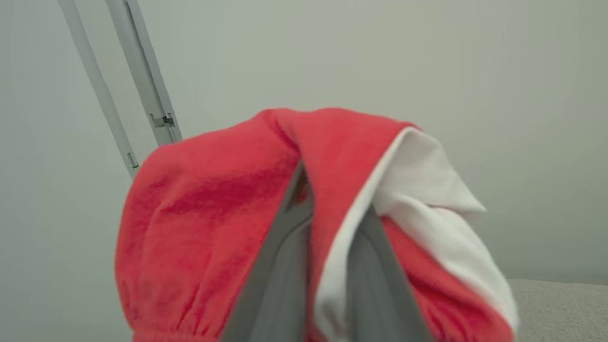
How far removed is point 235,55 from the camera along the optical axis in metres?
0.638

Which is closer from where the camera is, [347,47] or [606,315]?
[606,315]

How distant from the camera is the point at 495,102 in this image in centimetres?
51.9

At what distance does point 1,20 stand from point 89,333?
21.59 inches

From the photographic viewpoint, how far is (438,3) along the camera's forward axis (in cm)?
47.8

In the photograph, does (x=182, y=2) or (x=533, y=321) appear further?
(x=182, y=2)

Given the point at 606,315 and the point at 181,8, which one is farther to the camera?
the point at 181,8

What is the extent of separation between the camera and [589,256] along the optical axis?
590 mm

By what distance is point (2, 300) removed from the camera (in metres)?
0.489

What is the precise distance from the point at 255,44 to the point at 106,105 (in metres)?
0.309

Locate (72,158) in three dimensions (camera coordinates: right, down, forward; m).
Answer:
(-0.403, -0.022, 0.570)

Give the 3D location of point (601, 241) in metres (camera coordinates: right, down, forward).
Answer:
(0.549, 0.132, 0.568)

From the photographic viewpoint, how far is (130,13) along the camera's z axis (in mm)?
635

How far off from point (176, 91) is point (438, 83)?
55.7cm

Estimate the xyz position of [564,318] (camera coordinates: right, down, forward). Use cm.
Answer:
(27.1, 15.4, 32.7)

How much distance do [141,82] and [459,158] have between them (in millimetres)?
663

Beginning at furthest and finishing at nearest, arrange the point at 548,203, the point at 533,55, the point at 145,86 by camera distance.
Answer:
the point at 145,86 > the point at 548,203 > the point at 533,55

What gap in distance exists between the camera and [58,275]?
0.564m

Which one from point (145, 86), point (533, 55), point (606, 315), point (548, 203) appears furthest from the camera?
point (145, 86)

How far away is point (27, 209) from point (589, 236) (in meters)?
0.962

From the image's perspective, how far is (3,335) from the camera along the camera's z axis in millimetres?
493

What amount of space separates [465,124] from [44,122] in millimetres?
705

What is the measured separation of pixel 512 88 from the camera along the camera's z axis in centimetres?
50.0
